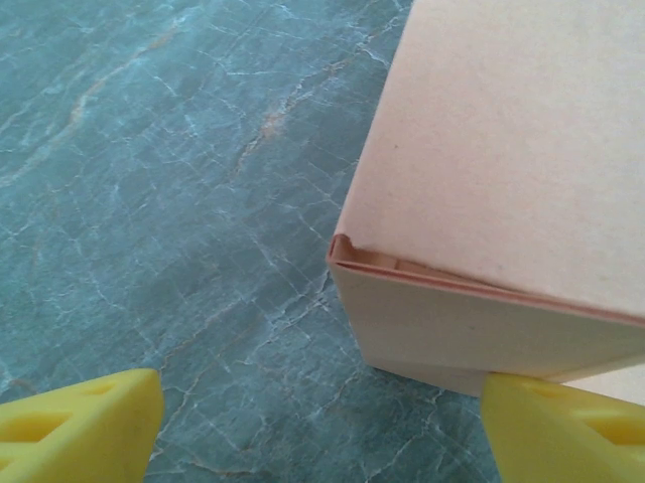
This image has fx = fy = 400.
In the gripper frame, the vertical correction needed to align with the paper box located at [487, 252] is 46 millimeters up.
Horizontally, the paper box located at [487, 252] is offset from the gripper to the right.
